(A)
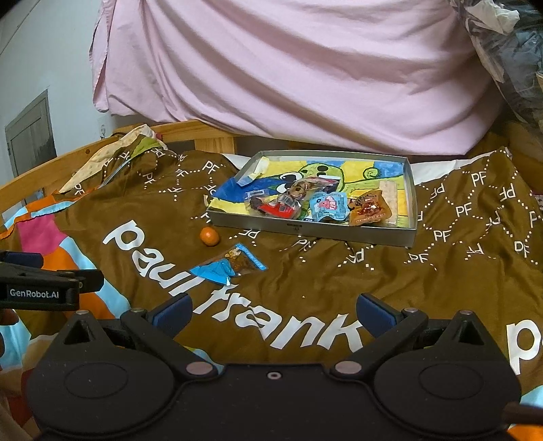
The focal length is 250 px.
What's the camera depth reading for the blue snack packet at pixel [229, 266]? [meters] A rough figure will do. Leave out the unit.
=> 0.33
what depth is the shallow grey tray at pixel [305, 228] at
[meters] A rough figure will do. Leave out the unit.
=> 0.38
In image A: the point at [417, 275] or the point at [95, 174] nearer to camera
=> point at [417, 275]
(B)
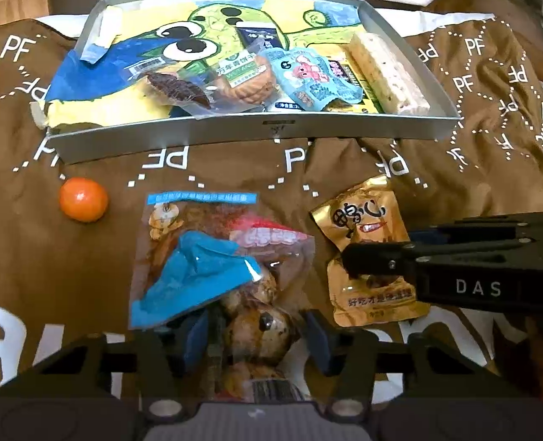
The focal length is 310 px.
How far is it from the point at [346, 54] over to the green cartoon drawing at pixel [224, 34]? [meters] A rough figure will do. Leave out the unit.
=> 0.14
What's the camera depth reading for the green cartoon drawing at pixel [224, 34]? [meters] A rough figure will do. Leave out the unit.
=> 0.29
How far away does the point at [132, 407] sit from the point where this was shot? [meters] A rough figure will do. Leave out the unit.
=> 0.05
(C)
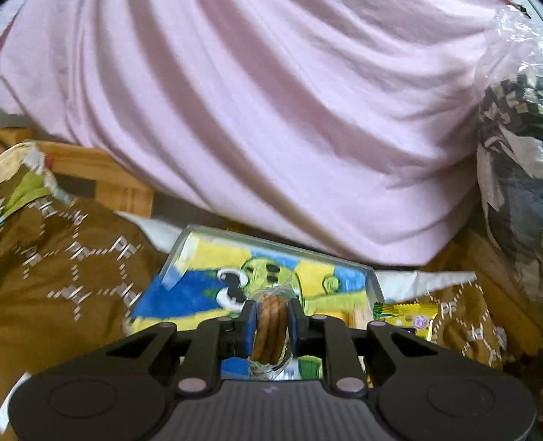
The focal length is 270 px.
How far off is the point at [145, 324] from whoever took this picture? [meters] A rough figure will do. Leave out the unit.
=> 0.27
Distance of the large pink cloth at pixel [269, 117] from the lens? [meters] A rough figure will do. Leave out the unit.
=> 0.43
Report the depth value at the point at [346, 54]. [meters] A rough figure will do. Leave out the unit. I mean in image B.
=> 0.31
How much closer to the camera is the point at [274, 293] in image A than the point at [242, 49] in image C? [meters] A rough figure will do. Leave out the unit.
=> 0.07
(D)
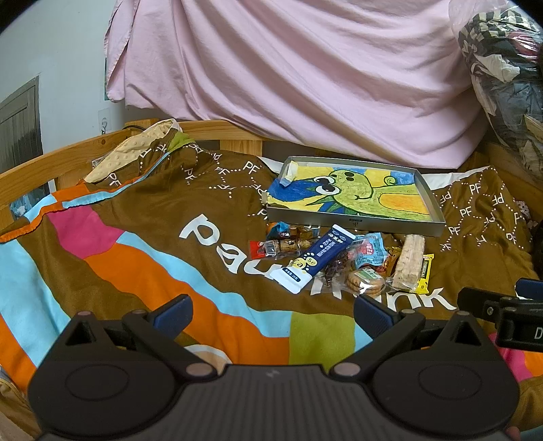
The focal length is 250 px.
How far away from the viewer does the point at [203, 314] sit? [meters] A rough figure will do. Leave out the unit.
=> 0.24
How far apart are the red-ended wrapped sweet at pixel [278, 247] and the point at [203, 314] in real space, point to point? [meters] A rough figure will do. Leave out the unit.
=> 0.18
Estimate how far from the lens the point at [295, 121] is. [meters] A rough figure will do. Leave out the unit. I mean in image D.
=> 0.58
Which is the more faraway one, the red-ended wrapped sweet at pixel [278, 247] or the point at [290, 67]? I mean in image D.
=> point at [290, 67]
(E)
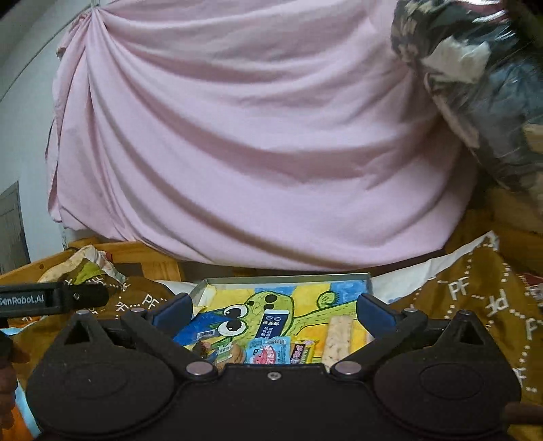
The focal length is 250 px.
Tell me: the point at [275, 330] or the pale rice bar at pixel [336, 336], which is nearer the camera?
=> pale rice bar at pixel [336, 336]
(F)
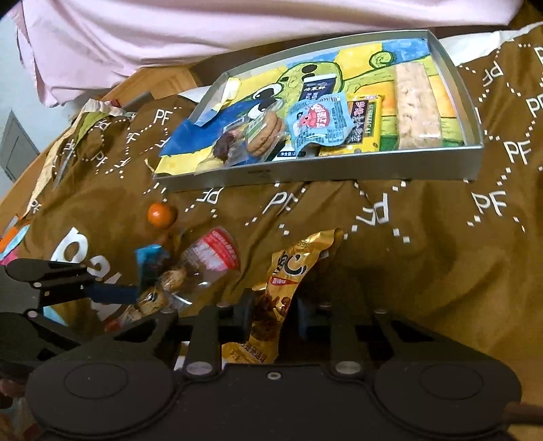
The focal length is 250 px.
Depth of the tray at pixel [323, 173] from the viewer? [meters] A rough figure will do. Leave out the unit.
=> 0.20
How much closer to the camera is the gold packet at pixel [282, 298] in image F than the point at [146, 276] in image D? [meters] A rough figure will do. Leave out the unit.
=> 0.11
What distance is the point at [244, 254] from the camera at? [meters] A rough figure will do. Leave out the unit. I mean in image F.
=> 0.21
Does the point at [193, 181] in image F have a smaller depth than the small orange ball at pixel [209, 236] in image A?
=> Yes
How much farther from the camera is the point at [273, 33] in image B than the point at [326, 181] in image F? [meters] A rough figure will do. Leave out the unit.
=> 0.09
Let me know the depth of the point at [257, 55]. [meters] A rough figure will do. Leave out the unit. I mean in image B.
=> 0.22
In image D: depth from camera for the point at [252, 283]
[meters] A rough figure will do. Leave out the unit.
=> 0.31
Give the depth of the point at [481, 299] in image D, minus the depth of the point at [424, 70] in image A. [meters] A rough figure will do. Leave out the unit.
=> -0.30
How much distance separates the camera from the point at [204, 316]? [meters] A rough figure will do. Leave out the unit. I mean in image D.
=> 0.24
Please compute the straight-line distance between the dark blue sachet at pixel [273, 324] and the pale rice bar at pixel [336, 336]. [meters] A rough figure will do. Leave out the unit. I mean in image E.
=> 0.12
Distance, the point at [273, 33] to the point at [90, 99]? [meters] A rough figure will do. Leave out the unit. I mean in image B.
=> 0.20
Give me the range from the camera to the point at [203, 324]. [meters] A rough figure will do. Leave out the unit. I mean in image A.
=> 0.25
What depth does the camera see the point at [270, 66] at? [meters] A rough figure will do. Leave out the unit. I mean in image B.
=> 0.22
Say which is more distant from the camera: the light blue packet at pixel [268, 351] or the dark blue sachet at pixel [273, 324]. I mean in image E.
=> dark blue sachet
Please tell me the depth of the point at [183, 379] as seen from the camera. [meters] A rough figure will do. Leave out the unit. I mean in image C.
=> 0.06
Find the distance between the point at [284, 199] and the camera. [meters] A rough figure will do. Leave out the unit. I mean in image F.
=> 0.22
